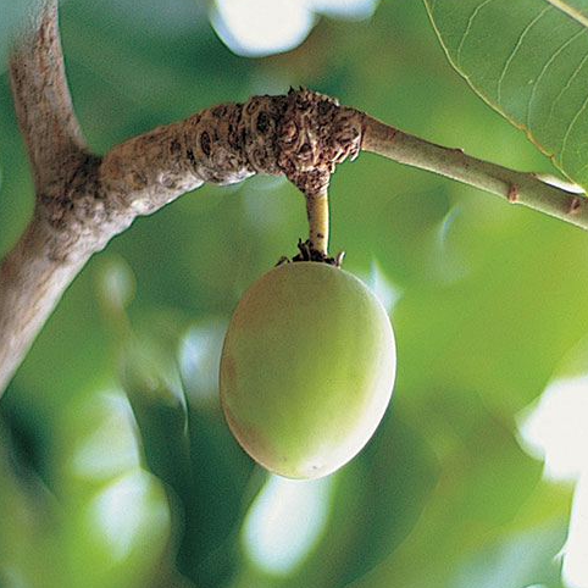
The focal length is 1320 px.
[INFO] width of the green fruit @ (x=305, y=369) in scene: 3.5 cm
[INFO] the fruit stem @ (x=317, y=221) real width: 0.4 cm
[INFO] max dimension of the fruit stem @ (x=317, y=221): 1.3 cm
